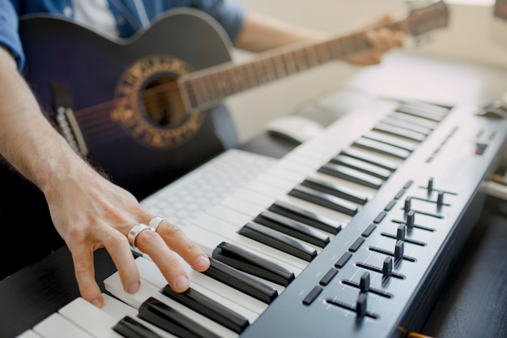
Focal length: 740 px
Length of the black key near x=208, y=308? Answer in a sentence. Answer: The longest measurement of the black key near x=208, y=308 is around 9 centimetres.
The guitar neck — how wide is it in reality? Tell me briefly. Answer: The estimated width of the guitar neck is 5 centimetres.
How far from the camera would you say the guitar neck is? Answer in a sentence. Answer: Along the camera's viewing axis, the guitar neck is 124 centimetres out.
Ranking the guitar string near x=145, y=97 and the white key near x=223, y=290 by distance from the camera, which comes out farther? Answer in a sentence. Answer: In terms of distance to the camera, between the guitar string near x=145, y=97 and the white key near x=223, y=290 the larger belongs to the guitar string.
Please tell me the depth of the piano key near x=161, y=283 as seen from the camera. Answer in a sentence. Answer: From the lens, the piano key near x=161, y=283 is about 77 centimetres away.
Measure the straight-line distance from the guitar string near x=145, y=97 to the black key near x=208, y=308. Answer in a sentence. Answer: As the crow flies, the guitar string near x=145, y=97 to the black key near x=208, y=308 is 53 centimetres.
